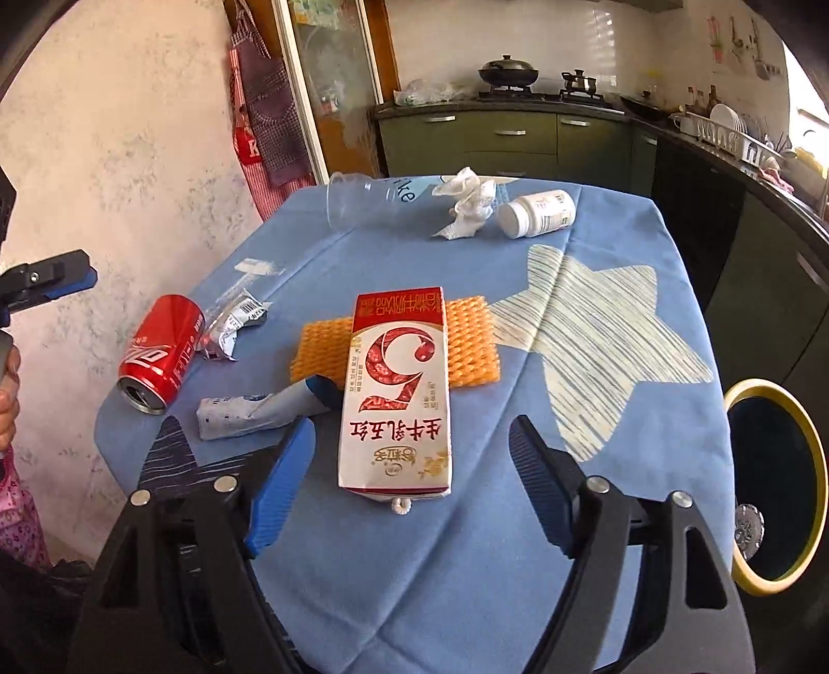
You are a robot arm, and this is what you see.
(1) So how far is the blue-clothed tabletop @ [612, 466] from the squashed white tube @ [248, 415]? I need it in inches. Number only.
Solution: 8.8
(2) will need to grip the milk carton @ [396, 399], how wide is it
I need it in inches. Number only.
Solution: 2.0
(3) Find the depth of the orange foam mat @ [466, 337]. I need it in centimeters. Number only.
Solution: 20.5
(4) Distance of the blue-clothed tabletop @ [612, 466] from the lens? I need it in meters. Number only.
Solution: 0.145
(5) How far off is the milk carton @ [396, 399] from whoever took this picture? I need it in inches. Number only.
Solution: 6.0
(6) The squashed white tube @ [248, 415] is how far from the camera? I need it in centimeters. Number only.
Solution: 18.5
